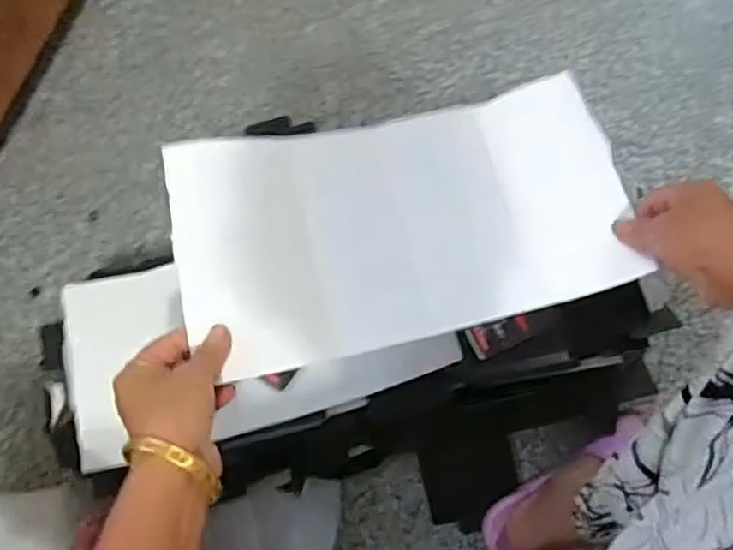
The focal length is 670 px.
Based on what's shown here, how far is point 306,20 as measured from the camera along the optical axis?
35.72 inches

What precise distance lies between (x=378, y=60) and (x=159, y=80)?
0.290m

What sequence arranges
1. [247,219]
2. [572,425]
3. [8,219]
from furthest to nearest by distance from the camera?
1. [8,219]
2. [572,425]
3. [247,219]

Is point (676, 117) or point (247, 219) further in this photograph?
point (676, 117)

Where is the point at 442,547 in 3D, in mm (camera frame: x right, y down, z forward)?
(78, 281, 692)

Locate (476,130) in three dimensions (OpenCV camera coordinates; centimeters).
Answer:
(8.8, -11.6, 53.9)

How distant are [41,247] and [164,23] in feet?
1.134

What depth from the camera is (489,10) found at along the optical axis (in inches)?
35.47

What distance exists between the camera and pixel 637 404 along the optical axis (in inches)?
27.49

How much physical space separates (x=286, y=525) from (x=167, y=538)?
34.6cm

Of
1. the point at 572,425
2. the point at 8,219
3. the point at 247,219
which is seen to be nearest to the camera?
the point at 247,219

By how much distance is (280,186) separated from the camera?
0.503m

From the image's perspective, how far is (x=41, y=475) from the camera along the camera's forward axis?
2.429 feet

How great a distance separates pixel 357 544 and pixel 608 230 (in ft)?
1.334

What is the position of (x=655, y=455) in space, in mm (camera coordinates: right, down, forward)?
(215, 134, 500)

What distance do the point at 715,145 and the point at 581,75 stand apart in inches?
7.31

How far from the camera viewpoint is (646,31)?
0.878m

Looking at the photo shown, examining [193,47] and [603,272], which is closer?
[603,272]

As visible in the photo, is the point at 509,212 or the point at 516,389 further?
the point at 516,389

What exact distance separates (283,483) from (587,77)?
24.41 inches

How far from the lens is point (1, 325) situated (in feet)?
2.559

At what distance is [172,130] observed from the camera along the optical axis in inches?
33.80

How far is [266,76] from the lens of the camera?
2.906ft
